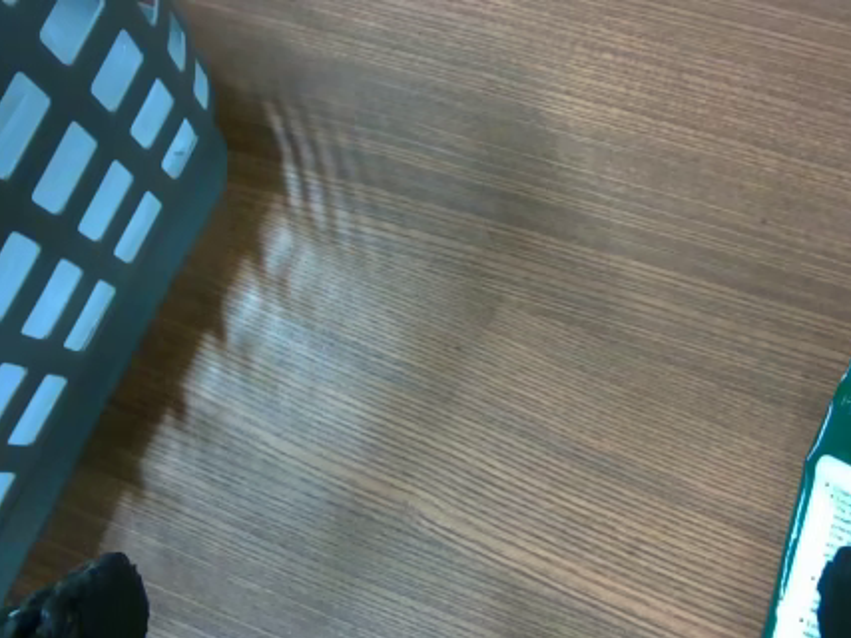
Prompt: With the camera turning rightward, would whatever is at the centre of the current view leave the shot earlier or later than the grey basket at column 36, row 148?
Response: later

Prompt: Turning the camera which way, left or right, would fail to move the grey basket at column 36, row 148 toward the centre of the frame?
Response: right

